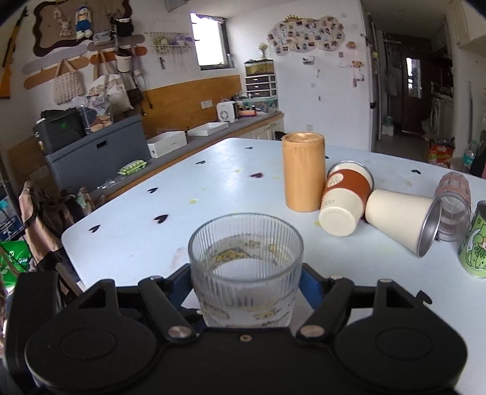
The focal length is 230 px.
1. Could you work out how the cream metal-lined cup near x=400, y=221 must move to reach the tall wooden cup near x=303, y=170, in terms of the camera's left/right, up/down and forward/back? (Unit: centimeters)
left: 11.3 / up: 7.7 / forward: 9.1
2. Which 3D move takes the tall wooden cup near x=303, y=170 to the brown-banded paper cup near x=343, y=197, stated as camera left/right, up/down and forward/back distances? (Unit: centimeters)
right: 4.6 / down: 4.5 / back: 4.5
3. Is the width of the tall wooden cup near x=303, y=170 too great for fingers that open to 10 cm? Return a boolean.
False
